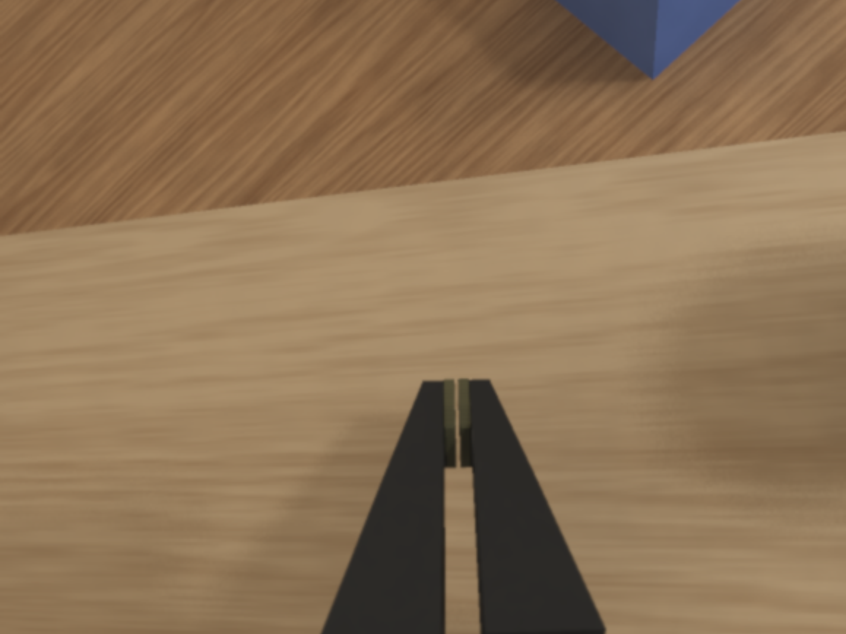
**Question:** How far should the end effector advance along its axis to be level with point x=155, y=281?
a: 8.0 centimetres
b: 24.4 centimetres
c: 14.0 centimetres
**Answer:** a

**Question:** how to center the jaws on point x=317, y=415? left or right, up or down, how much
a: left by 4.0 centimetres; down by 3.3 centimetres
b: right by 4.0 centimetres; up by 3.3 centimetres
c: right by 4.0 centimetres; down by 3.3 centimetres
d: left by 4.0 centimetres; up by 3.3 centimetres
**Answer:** a

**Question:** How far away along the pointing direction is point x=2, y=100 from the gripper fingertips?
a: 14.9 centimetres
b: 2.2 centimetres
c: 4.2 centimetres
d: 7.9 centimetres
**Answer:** a

